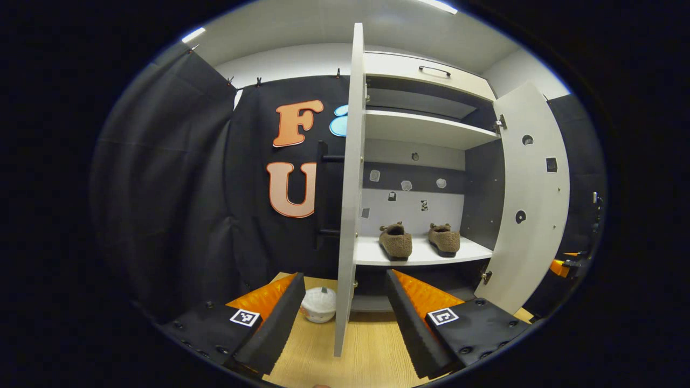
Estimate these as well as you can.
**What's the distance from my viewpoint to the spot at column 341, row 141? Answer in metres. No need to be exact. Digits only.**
0.93

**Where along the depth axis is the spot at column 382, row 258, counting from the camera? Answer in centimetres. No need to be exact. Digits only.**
50

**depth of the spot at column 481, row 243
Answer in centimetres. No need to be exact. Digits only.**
53

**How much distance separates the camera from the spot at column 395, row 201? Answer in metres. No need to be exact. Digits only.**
0.76

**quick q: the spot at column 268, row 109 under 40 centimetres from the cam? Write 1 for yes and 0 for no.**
0

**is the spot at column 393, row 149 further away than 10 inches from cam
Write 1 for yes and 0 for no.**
1

